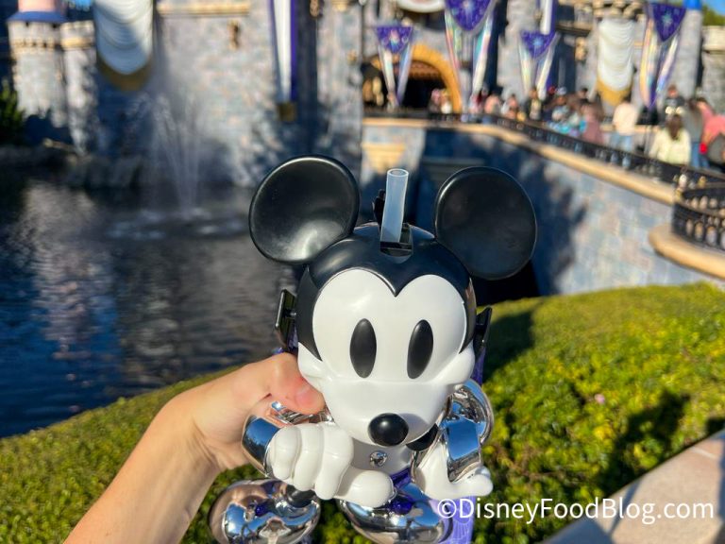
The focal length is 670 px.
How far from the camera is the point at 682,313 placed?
5258 millimetres

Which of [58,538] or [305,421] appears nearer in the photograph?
[305,421]

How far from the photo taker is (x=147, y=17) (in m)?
20.8

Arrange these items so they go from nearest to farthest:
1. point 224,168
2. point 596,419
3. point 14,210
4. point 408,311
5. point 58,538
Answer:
point 408,311 → point 58,538 → point 596,419 → point 14,210 → point 224,168

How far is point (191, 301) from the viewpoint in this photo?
1130 centimetres

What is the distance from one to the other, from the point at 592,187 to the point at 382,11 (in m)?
12.1

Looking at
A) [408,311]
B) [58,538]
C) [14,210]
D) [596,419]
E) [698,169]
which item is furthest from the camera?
[14,210]

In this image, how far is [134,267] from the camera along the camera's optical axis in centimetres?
1267

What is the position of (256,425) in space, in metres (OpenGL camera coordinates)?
(-0.29, -0.42, -1.84)

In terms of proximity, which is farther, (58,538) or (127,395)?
(127,395)

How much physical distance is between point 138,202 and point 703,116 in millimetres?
14512

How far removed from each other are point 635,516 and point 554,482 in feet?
2.20

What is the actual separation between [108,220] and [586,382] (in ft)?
47.8

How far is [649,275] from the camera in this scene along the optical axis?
845 cm

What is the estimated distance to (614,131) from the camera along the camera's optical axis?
44.8 ft

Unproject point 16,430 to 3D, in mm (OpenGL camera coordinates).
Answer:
(-3812, -1742, -7375)

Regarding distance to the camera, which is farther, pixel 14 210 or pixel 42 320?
pixel 14 210

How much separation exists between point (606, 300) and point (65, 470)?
477 cm

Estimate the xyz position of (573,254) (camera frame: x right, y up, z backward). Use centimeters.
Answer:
(351, 29, -1112)

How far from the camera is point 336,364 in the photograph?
1.73m

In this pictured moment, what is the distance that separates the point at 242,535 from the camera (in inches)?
81.2

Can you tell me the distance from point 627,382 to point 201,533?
268 centimetres

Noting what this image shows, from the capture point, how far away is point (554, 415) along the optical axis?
12.8 ft
